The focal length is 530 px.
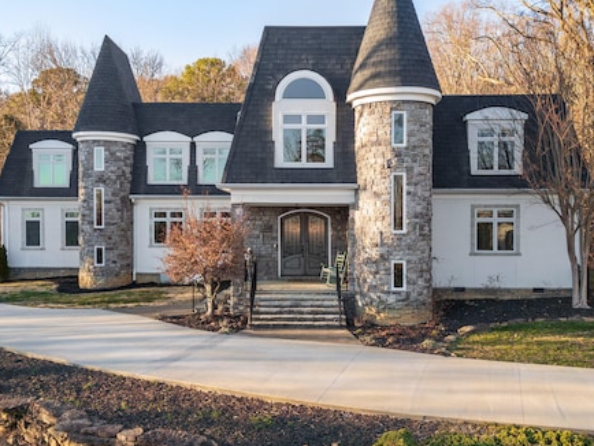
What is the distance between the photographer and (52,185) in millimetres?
20372

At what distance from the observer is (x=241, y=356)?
30.0 ft

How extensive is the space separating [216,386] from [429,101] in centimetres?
822

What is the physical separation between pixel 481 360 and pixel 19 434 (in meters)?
6.82

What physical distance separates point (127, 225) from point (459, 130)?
11.4 meters

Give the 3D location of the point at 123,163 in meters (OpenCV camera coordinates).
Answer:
(-6.00, -2.07, 18.41)

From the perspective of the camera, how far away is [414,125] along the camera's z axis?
12202 millimetres

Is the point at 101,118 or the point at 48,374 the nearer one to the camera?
the point at 48,374

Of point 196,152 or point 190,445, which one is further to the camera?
point 196,152

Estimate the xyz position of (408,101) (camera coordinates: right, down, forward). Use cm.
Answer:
(257, -280, 1219)

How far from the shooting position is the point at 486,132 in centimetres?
1497

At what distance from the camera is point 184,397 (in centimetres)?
710

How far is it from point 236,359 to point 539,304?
8.66m

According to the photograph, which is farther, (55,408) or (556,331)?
(556,331)

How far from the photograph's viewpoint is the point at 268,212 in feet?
50.9

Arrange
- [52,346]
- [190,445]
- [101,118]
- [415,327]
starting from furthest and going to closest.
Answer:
[101,118] → [415,327] → [52,346] → [190,445]

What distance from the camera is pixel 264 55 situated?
14755mm

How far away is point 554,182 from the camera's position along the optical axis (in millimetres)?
12896

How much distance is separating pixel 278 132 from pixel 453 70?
70.7ft

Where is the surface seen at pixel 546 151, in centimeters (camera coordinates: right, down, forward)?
(619, -179, 1310)

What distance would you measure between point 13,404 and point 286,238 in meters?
9.58

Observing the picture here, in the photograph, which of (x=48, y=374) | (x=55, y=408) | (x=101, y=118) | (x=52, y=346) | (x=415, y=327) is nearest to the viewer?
(x=55, y=408)

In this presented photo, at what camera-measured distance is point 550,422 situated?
5.98m
